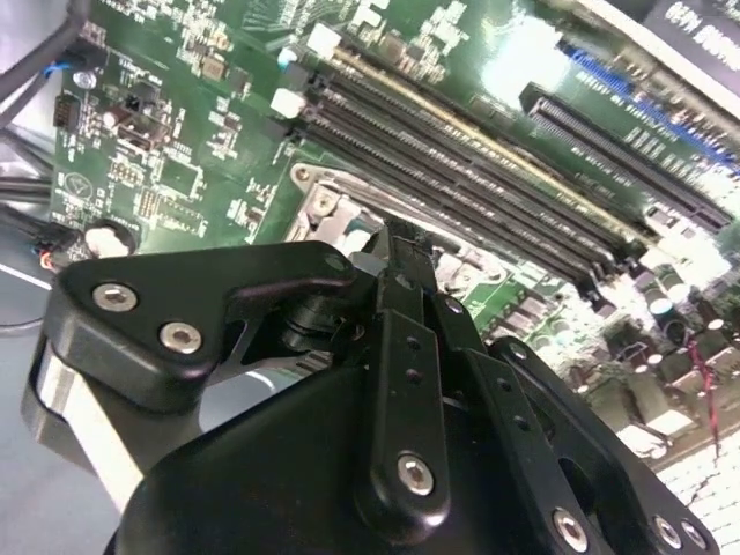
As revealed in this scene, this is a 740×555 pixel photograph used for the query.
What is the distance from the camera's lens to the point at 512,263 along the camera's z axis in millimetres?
200

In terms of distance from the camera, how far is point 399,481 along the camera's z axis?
6.0cm

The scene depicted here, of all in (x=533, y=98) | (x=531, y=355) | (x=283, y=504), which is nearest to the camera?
(x=283, y=504)

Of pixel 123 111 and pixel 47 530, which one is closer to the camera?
pixel 123 111

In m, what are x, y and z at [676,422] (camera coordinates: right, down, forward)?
(0.142, 0.068, 0.209)

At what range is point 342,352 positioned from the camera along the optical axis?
11.0cm

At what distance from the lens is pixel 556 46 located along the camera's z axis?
0.148 metres

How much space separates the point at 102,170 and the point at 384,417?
18.4 cm

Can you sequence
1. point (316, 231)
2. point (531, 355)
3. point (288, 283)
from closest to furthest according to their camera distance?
point (288, 283) < point (531, 355) < point (316, 231)

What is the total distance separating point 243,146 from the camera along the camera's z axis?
18.1 cm

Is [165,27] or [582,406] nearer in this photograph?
[582,406]

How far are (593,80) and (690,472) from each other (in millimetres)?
178

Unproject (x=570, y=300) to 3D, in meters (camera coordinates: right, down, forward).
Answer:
(0.093, 0.011, 0.209)

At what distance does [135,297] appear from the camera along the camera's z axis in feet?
0.236

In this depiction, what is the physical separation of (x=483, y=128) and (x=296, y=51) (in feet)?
0.233

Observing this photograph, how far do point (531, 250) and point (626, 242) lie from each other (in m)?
0.037

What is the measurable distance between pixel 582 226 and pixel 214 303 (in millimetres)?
156

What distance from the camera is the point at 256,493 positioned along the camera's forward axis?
5.7 cm

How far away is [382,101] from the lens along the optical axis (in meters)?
0.162

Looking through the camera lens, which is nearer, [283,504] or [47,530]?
[283,504]

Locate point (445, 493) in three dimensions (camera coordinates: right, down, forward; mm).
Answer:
(11, 30, 62)

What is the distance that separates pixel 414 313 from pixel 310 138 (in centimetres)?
9.3

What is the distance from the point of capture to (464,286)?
205 millimetres
